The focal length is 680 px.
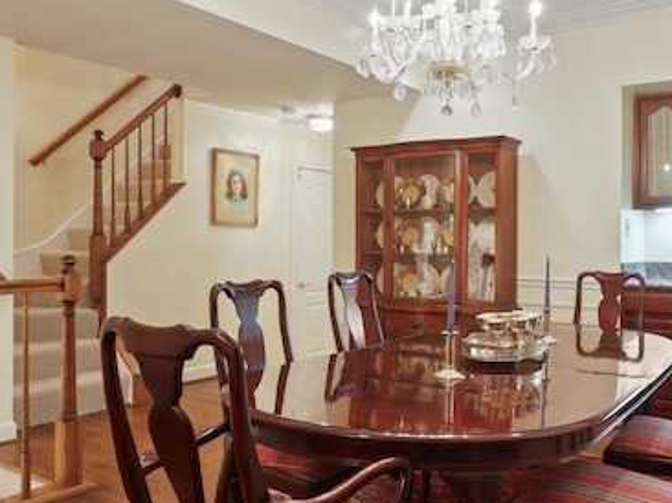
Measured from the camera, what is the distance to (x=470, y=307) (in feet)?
15.1

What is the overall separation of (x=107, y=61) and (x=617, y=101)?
3356 millimetres

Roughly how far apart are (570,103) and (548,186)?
0.58 metres

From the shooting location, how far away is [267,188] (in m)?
7.01

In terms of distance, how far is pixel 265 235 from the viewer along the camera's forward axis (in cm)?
694

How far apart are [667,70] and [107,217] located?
5013 millimetres

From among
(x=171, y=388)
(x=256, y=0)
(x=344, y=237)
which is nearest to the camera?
(x=171, y=388)

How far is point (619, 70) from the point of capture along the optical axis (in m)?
4.37

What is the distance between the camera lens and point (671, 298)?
160 inches

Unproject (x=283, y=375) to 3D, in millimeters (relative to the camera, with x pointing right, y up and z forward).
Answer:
(-166, -406, 2240)

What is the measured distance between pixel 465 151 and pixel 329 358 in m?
2.55

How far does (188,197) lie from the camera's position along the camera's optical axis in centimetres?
623

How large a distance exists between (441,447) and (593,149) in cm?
344

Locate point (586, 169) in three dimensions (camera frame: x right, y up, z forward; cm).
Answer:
(170, 55, 447)

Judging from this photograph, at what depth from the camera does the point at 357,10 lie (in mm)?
4441

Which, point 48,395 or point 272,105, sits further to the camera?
point 272,105

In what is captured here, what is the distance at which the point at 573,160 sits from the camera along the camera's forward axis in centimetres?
453

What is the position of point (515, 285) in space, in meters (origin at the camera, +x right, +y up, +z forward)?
(1.28, -0.24, 4.74)

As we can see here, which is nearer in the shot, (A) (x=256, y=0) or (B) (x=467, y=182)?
(A) (x=256, y=0)

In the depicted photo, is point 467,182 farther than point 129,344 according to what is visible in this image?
Yes

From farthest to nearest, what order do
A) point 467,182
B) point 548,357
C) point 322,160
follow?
point 322,160 → point 467,182 → point 548,357

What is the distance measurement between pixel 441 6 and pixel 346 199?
9.88ft

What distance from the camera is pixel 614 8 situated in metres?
4.29
